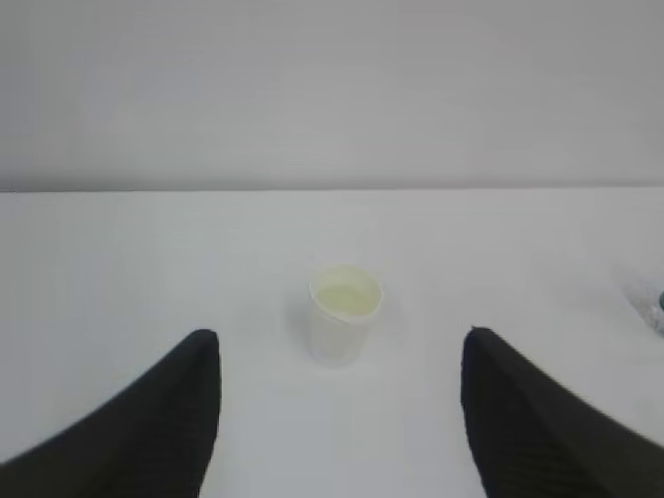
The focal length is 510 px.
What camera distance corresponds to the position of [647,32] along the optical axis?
65.2cm

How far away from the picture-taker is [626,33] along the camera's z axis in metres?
0.649

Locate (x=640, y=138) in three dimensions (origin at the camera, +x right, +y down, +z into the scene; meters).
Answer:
(0.467, -0.142, 0.781)

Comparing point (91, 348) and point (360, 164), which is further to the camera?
point (360, 164)

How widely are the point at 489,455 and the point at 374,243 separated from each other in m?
0.538

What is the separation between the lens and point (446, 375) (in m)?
0.498

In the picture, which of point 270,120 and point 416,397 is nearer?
point 416,397

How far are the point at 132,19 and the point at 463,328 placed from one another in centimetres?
48.2

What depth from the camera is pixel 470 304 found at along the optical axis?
57.5 cm

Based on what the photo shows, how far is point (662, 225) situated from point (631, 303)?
0.662 ft

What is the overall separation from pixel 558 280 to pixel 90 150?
0.607 metres

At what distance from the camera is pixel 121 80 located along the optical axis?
59.6cm

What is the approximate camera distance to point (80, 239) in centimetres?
58.7

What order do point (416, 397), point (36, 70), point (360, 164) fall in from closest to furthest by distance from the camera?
point (416, 397), point (36, 70), point (360, 164)

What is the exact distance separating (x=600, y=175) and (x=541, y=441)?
0.848 m

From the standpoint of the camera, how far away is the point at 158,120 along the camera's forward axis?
0.643 metres

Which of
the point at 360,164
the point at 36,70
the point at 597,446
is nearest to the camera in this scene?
the point at 597,446

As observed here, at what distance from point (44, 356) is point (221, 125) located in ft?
1.115

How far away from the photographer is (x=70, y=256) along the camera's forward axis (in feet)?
1.850

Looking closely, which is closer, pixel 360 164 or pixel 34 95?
pixel 34 95

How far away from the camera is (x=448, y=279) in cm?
60.2

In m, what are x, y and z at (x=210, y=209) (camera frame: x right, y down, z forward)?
(-0.156, -0.030, 0.654)

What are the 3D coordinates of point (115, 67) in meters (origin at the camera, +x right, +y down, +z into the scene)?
(-0.246, -0.187, 0.585)
